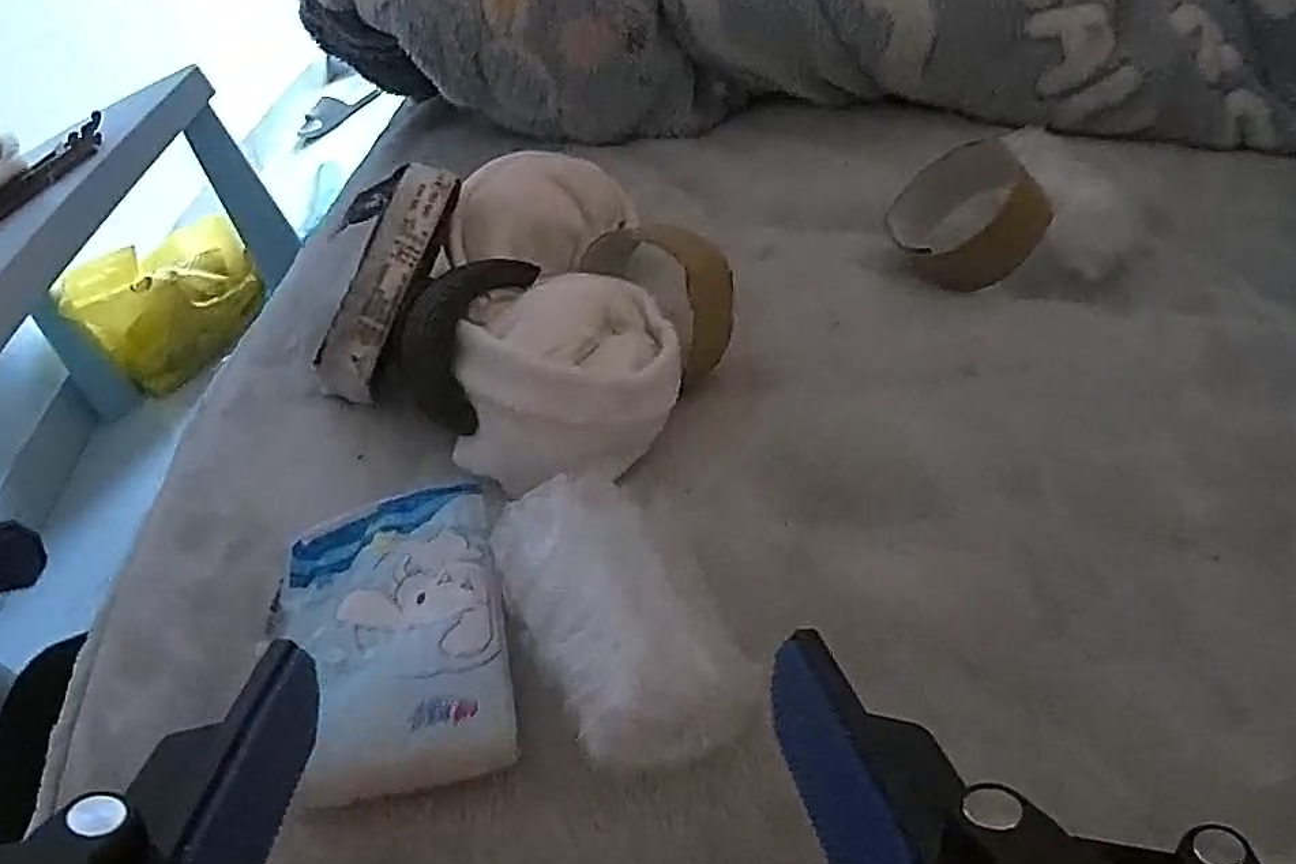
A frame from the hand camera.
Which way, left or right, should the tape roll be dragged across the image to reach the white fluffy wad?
left
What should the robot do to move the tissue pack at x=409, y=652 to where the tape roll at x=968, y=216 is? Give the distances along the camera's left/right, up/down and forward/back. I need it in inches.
right 6.3 inches; up 4.4 inches; forward 2.7 inches
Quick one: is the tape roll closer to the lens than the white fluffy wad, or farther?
farther
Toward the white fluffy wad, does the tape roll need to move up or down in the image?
down
